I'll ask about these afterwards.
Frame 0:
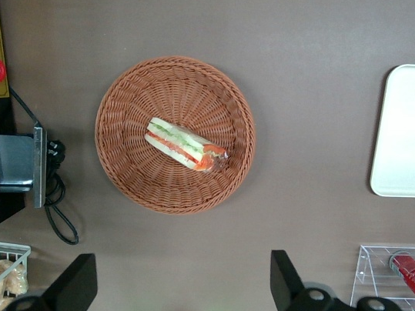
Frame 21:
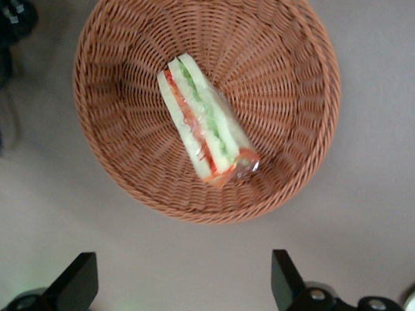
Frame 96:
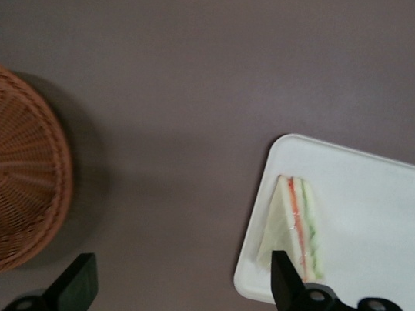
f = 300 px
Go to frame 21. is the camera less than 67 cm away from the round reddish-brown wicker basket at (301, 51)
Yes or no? Yes
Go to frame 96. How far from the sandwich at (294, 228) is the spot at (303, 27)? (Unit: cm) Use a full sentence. Measured point to point, the spot at (303, 27) and the sandwich at (294, 228) are 30 cm apart.
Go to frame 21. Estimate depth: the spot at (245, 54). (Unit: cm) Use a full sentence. The z-distance from the camera to the spot at (245, 54) is 33 cm.
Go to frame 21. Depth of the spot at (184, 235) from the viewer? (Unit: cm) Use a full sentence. The z-distance from the camera to the spot at (184, 235) is 46 cm.
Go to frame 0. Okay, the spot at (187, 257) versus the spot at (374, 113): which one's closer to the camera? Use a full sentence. Between the spot at (187, 257) and the spot at (374, 113), the one more in the foreground is the spot at (374, 113).
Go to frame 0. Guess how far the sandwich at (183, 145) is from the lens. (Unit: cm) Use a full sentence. The estimated depth of the sandwich at (183, 145) from the camera is 50 cm.
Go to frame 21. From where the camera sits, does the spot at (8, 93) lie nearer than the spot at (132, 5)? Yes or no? No
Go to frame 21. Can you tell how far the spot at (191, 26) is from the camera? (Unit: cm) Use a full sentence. In camera coordinates, the spot at (191, 26) has a depth of 33 cm.
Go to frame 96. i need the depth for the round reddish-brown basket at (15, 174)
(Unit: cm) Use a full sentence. The round reddish-brown basket at (15, 174) has a depth from the camera of 44 cm.
